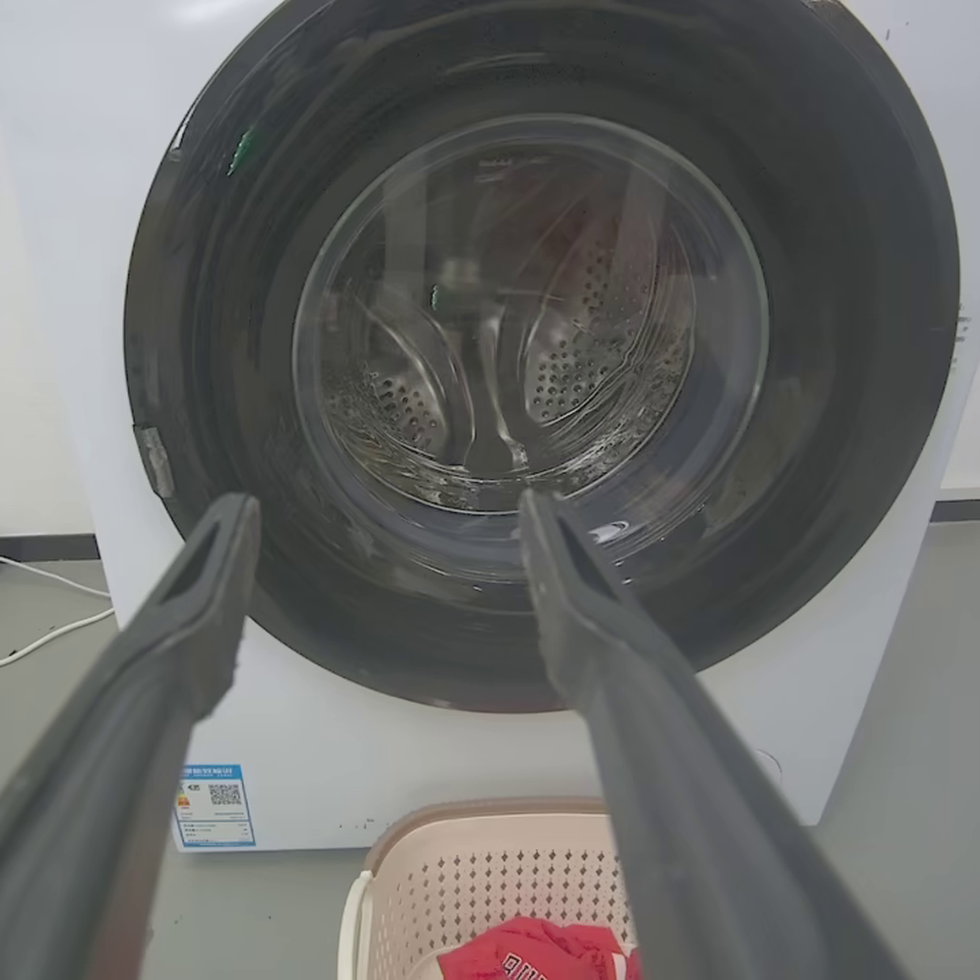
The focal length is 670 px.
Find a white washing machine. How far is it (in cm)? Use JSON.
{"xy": [477, 249], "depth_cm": 43.8}
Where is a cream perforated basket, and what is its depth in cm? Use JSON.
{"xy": [489, 862], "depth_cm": 54.2}
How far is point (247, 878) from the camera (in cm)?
63.4
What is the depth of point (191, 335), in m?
0.397
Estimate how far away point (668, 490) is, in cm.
49.3
